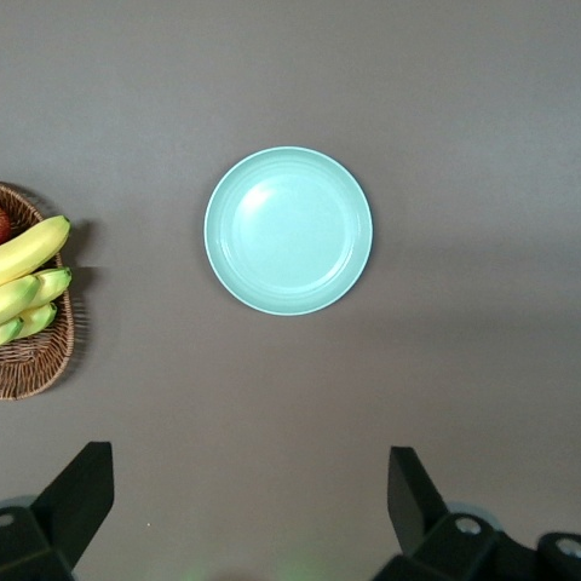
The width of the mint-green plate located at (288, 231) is 20.0 cm.
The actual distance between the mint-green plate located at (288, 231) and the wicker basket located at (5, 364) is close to 41.7 cm.
